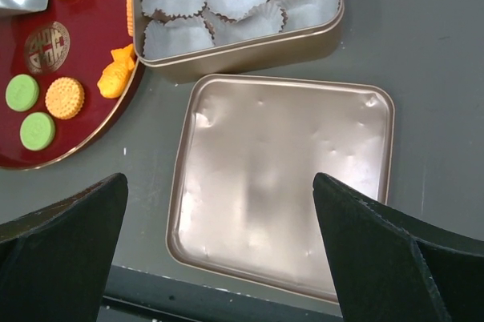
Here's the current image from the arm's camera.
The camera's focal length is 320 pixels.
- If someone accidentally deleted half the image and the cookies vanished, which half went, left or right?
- left
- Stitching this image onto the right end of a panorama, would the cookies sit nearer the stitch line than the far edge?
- yes
